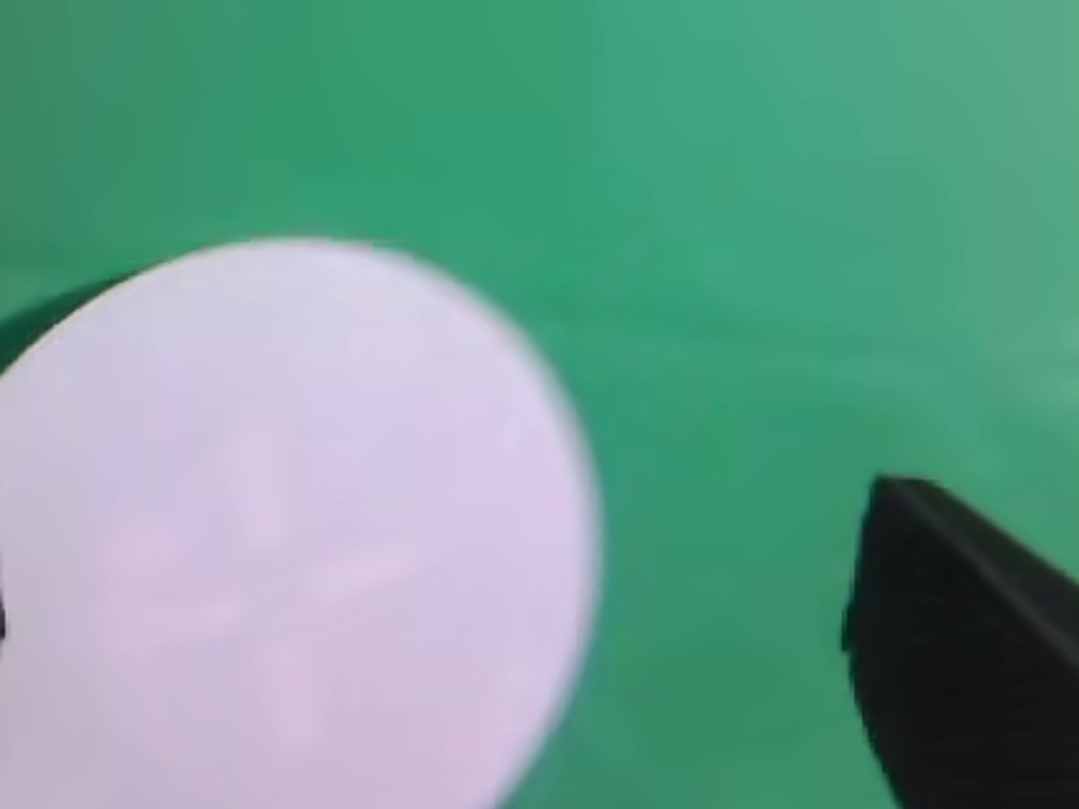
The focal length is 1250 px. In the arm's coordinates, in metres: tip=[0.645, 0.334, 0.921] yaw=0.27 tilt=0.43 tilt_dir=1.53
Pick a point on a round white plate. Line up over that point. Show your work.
Round white plate: at (276, 565)
Going straight down, the gripper lands at: (349, 441)
Error right in the image ~ -0.012 m
Error up in the image ~ -0.022 m
Image right, in the arm's axes = (cos(yaw), sin(yaw)) = (cos(0.27), sin(0.27)) = (0.964, 0.267)
Image up, in the arm's axes = (-sin(yaw), cos(yaw)) = (-0.267, 0.964)
Move = error right * image right + error up * image up = -0.012 * (0.964, 0.267) + (-0.022) * (-0.267, 0.964) = (-0.006, -0.024) m
Target = tip + move = (0.645, 0.334) + (-0.006, -0.024) = (0.639, 0.310) m
Distance to move = sqrt((-0.006)**2 + (-0.024)**2) = 0.025 m
Lined up to begin with (within 0.02 m)? 0.025 >= 0.02, so no
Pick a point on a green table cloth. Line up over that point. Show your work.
Green table cloth: at (618, 54)
Going straight down, the gripper lands at: (349, 441)
Error right in the image ~ 0.050 m
Error up in the image ~ 0.070 m
Image right, in the arm's axes = (cos(yaw), sin(yaw)) = (cos(0.27), sin(0.27)) = (0.964, 0.267)
Image up, in the arm's axes = (-sin(yaw), cos(yaw)) = (-0.267, 0.964)
Move = error right * image right + error up * image up = 0.050 * (0.964, 0.267) + 0.070 * (-0.267, 0.964) = (0.030, 0.081) m
Target = tip + move = (0.645, 0.334) + (0.030, 0.081) = (0.675, 0.415) m
Distance to move = sqrt(0.030**2 + 0.081**2) = 0.086 m
Lined up to begin with (within 0.02 m)? 0.086 >= 0.02, so no
